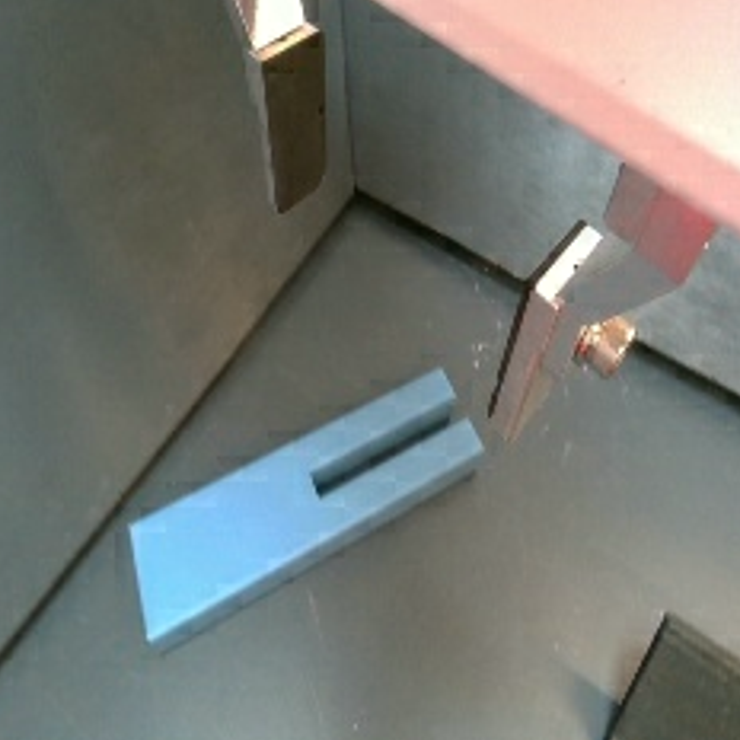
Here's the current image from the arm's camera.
From this vantage point, how far off is the point at (1, 125)?
A. 108 mm B. 191 mm
=> B
Looking at this photo, is the point at (374, 4) farther from the camera than the point at (272, 74)?
A. No B. Yes
=> B
How far back from the lens is the point at (288, 314)?
A. 542 mm B. 277 mm
=> B
Find the distance between the point at (14, 665) and the camera.
A. 188 mm B. 339 mm C. 105 mm
=> A
Q: distance between the point at (374, 4) and the point at (658, 240)?
A. 263 mm B. 656 mm C. 167 mm D. 416 mm
=> A
Which one is farther, camera-wise: the point at (483, 186) or the point at (658, 240)?
A. the point at (658, 240) B. the point at (483, 186)
=> B
Not the pixel distance, the real one: how far is the point at (14, 665) from the point at (272, 74)?
A. 295 mm B. 192 mm
=> B
